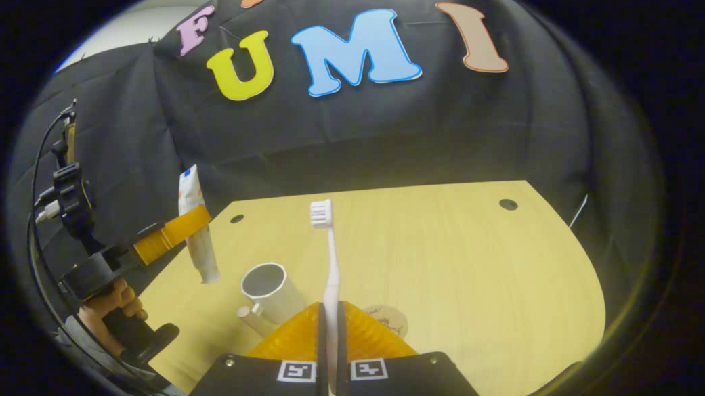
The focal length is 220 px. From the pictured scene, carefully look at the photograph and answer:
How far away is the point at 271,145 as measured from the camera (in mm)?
787

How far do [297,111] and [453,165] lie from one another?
54.5cm

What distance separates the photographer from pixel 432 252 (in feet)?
1.30

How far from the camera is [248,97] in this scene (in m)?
0.69

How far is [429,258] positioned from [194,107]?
1.09 metres

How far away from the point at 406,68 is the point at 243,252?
710 millimetres

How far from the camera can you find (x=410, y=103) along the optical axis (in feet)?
1.78

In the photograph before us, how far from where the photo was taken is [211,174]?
83.7 centimetres

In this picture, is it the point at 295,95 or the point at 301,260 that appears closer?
the point at 301,260

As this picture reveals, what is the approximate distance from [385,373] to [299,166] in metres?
0.81

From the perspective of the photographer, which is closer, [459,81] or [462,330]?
[462,330]

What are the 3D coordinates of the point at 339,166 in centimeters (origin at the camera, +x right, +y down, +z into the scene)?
(-4.3, -12.6, 75.1)

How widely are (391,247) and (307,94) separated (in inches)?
23.31

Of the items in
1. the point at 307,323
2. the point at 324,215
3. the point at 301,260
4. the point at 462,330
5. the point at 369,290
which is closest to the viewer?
the point at 307,323

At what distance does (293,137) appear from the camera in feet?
2.44

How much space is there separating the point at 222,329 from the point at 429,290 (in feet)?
1.22

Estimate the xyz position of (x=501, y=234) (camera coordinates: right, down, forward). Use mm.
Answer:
(333, 82, 392)

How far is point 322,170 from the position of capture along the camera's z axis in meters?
0.78

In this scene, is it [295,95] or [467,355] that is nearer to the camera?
[467,355]

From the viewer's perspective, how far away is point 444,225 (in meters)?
0.47

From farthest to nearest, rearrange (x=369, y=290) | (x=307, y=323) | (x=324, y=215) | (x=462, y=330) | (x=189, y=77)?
(x=189, y=77) → (x=369, y=290) → (x=462, y=330) → (x=324, y=215) → (x=307, y=323)

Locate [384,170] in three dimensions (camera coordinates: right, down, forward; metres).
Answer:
(0.105, -0.101, 0.701)

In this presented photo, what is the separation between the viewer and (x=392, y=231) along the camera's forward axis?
0.49m
